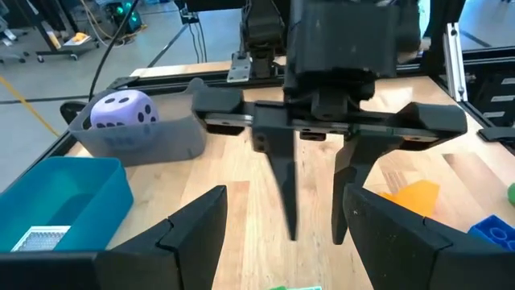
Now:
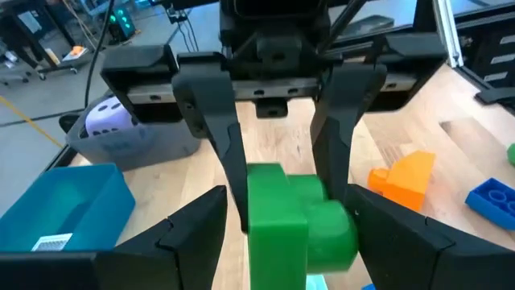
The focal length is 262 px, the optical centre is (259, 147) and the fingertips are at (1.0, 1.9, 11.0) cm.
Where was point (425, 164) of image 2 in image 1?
[430, 195]
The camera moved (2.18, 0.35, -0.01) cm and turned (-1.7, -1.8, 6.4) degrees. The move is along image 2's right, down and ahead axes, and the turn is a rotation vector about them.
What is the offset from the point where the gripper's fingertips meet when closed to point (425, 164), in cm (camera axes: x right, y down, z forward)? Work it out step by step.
In image 1: (430, 195)
Lens distortion: small
Without the rotation = (430, 195) rotated by (1.7, 1.8, -6.4) degrees = (445, 168)
Shift in x = 445 - 425 = 20 px
Pixels from centre = 445 - 259 = 186 px
Depth = (focal length × move right - pixels from centre × move ahead) / shift = (262 × 2.18 - 186 × (-0.01)) / 20 = (571.16 - (-1.86)) / 20 = 573.02 / 20 = 28.7 cm
Right of the camera ≈ 18.4 cm
Down from the camera ≈ 1.9 cm
From the fingertips = (right, down, depth) - fingertips = (18.4, 1.9, 28.7) - (1.0, 1.9, 11.0) = (17.4, 0.0, 17.7) cm
If I closed now, would that point be between the fingertips? no
